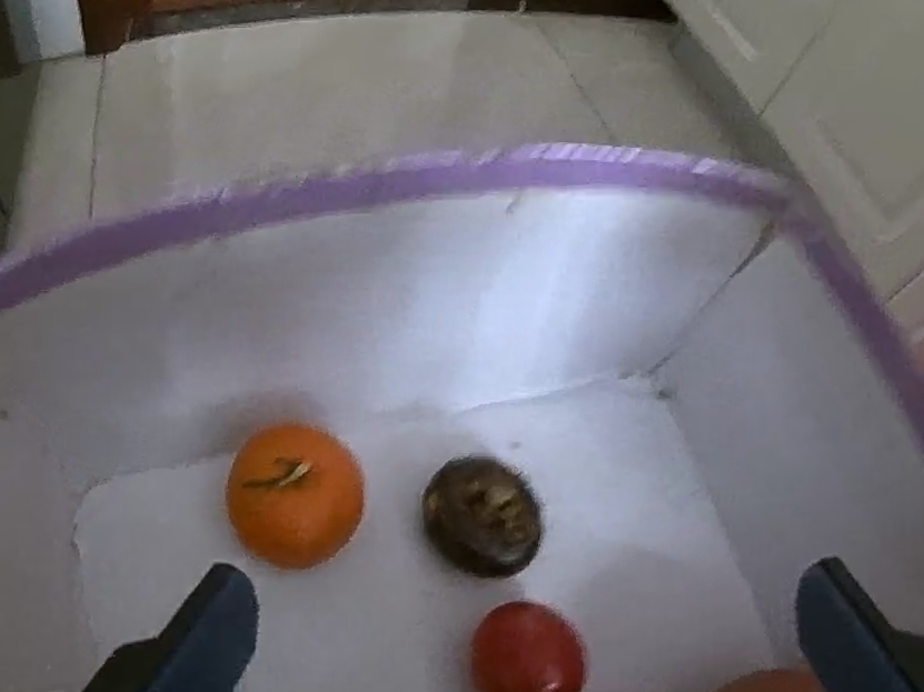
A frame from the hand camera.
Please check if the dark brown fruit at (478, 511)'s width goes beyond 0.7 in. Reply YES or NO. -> YES
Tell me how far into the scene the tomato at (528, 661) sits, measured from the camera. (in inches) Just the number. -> 7.6
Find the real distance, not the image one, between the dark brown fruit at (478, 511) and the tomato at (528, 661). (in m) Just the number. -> 0.050
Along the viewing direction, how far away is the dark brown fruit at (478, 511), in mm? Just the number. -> 215
